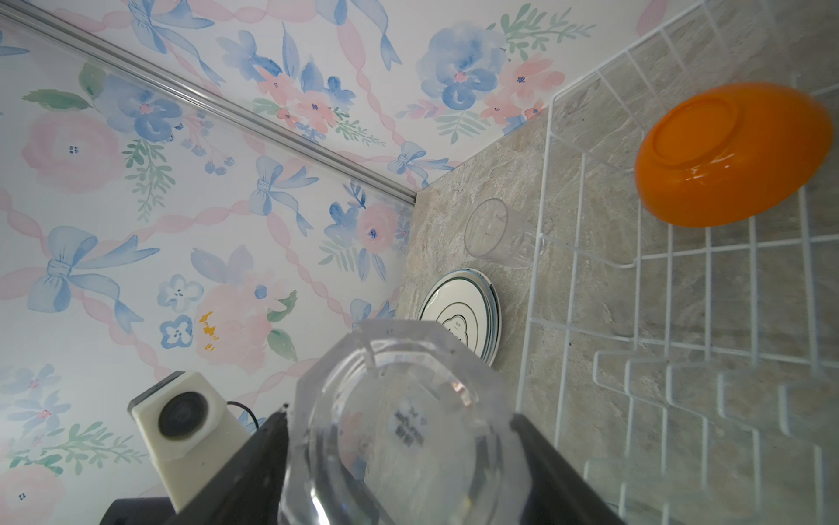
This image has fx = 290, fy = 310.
To get to the orange bowl at 738,146, does the dish rack at 721,403 need to travel up or down in the frame? up
Determine whether the dish rack at 721,403 must move left or right to become horizontally centred in the image. left
Is the orange bowl at 738,146 left or right of the fingertips from this viewpoint? right
would the gripper's fingertips end up beyond the dish rack at 721,403 after going 20 centimetres forward? Return a boolean. true
